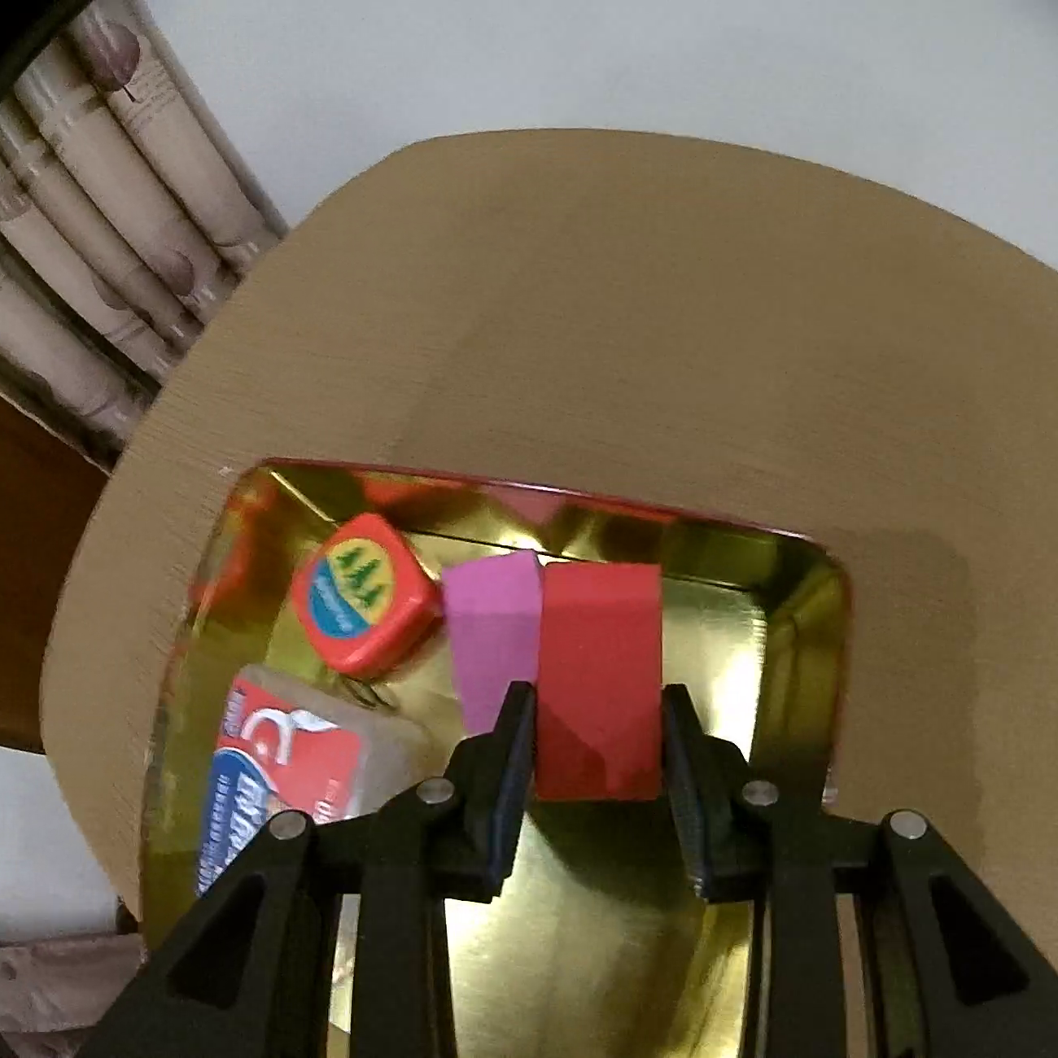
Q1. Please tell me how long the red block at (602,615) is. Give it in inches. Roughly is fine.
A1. I'd guess 2 in.

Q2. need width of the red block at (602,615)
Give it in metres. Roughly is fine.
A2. My estimate is 0.03 m.

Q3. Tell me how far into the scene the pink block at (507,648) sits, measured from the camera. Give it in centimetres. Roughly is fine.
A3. Somewhere near 13 cm.

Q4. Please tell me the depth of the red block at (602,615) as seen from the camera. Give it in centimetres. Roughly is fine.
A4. That's 12 cm.

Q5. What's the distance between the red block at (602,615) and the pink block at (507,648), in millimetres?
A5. 29 mm or so.

